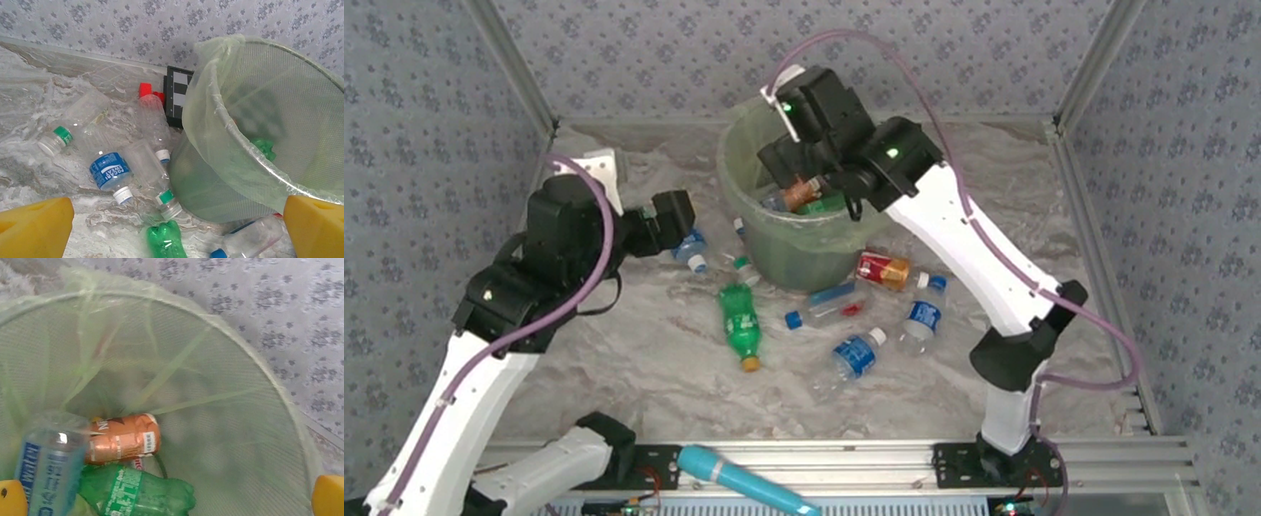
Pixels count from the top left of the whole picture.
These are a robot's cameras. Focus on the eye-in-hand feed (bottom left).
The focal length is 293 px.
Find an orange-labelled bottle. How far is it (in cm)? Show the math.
Position in the image: (122, 437)
Opposite edges: (120, 418), (124, 461)
Span in pixels = √((124 - 120)² + (461 - 418)²) = 43 px
Actual span ≈ 5.4 cm
Distance from the camera = focal length · actual span / span in pixels = 293 · 5.4 / 43 = 36.8 cm
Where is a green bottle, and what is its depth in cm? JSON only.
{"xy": [139, 497], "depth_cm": 32.7}
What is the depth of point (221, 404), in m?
0.294
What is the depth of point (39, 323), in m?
0.213
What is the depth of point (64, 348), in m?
0.250
